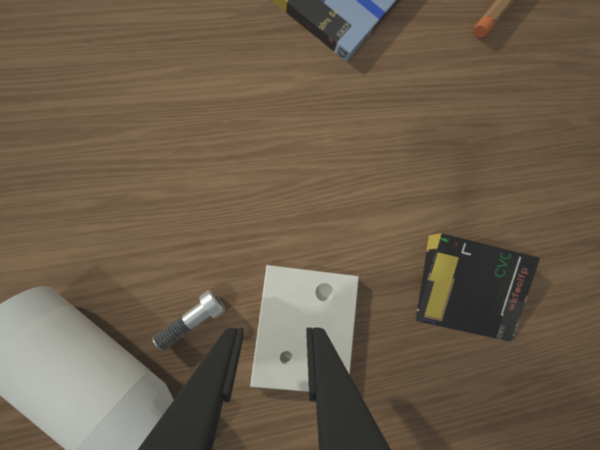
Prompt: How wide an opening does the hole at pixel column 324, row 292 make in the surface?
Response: 1 cm

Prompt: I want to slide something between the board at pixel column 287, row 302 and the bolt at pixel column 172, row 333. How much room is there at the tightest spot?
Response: 2 cm

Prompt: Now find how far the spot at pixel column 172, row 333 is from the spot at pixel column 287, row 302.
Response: 6 cm

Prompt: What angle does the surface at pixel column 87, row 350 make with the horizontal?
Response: 57 deg

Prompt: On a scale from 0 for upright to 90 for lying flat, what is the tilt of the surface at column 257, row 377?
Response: 90 deg

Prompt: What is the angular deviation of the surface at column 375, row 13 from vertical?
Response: 90 deg

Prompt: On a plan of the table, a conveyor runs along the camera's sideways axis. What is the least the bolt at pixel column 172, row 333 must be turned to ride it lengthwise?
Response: 37 deg

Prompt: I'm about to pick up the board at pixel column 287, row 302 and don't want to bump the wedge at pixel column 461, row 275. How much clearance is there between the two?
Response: 4 cm

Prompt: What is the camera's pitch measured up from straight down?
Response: 10 deg

